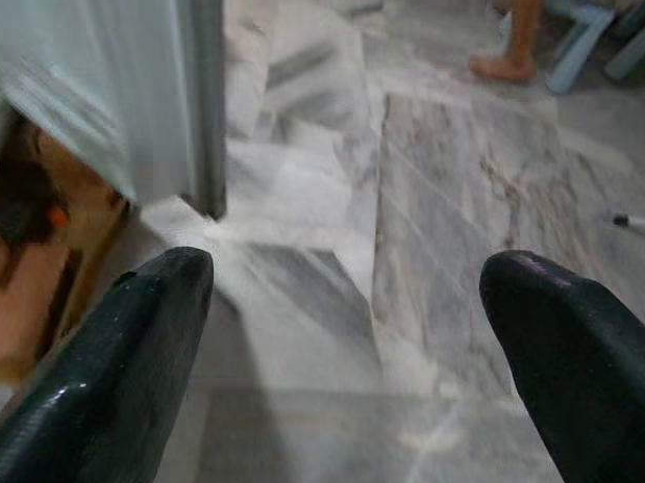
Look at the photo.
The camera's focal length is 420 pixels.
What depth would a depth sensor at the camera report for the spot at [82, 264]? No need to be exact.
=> around 77 cm
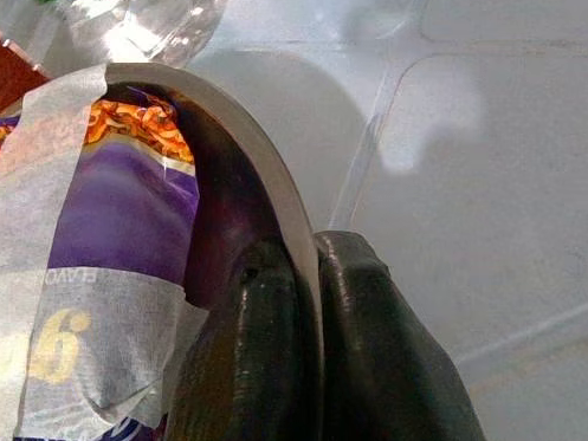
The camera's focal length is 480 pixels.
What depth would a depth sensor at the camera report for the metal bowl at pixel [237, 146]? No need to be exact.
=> around 10 cm
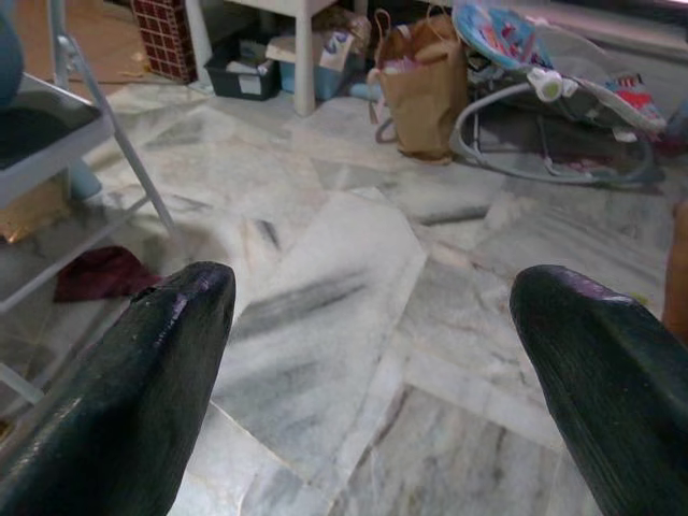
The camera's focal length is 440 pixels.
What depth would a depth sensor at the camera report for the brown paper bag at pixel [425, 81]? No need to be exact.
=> around 112 cm
